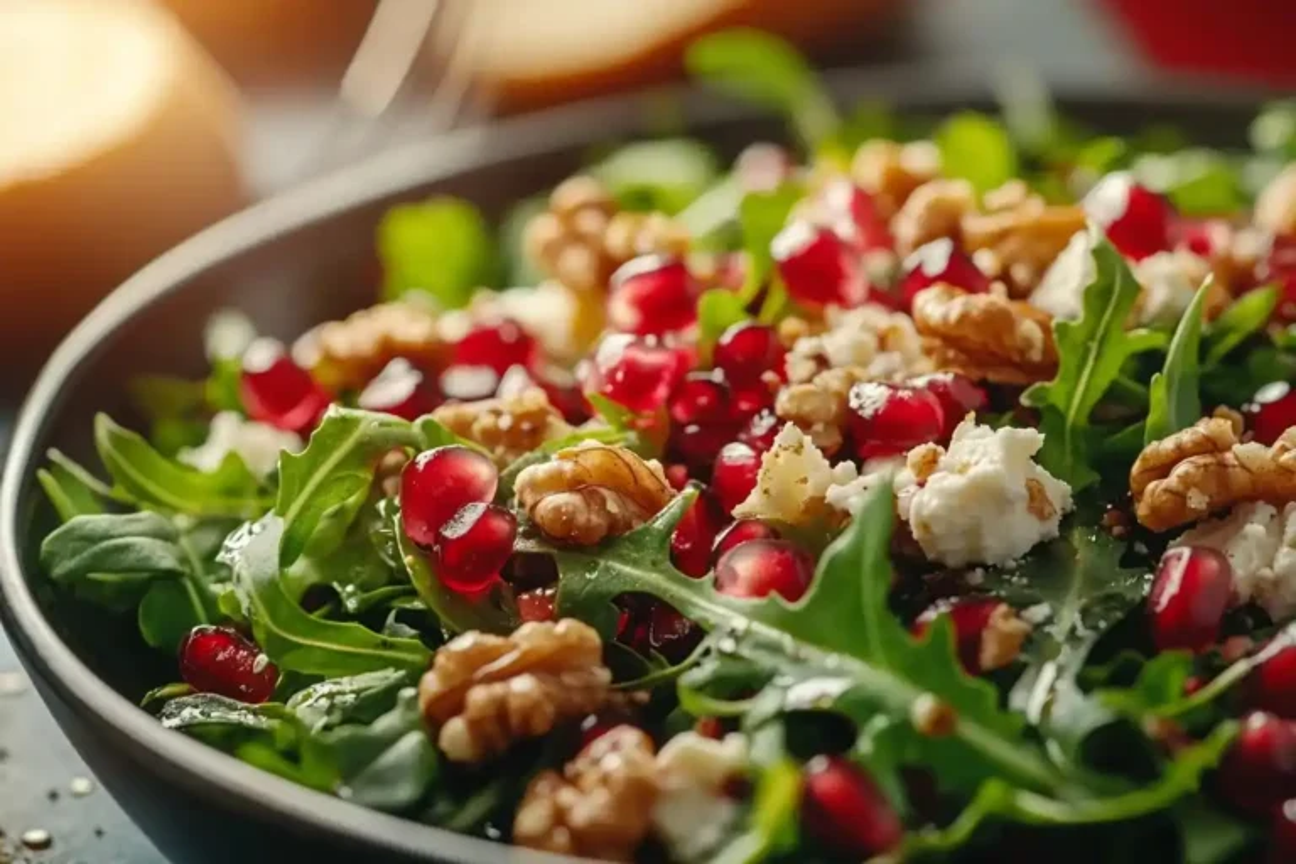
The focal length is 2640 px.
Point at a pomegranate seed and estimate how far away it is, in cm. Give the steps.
Location: (637, 372)
Edge pixels: (589, 370), (684, 373)
Size in pixels = sqrt((684 - 589)^2 + (373 - 370)^2) = 95 px
Actual size: about 1.5 cm
Depth = focal length * actual size / size in pixels = 2640 * 1.5 / 95 = 41.7 cm
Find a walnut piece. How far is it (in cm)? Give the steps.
Location: (512, 685)
Edge pixels: (424, 718), (601, 653)
Size in pixels = sqrt((601 - 424)^2 + (718 - 653)^2) = 189 px
Actual size: about 2.5 cm
Depth = focal length * actual size / size in pixels = 2640 * 2.5 / 189 = 34.9 cm
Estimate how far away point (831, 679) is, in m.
0.346
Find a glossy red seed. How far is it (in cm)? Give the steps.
Location: (1190, 598)
Edge pixels: (1175, 648), (1204, 547)
Size in pixels = sqrt((1204 - 1175)^2 + (648 - 547)^2) = 105 px
Actual size: about 1.4 cm
Depth = focal length * actual size / size in pixels = 2640 * 1.4 / 105 = 35.2 cm
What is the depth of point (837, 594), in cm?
34.9
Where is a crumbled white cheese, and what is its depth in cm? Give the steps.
Location: (981, 496)
Edge pixels: (896, 508), (1069, 486)
Size in pixels = sqrt((1069 - 896)^2 + (508 - 486)^2) = 174 px
Actual size: about 2.4 cm
Depth = focal length * actual size / size in pixels = 2640 * 2.4 / 174 = 36.4 cm
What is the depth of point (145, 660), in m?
0.405
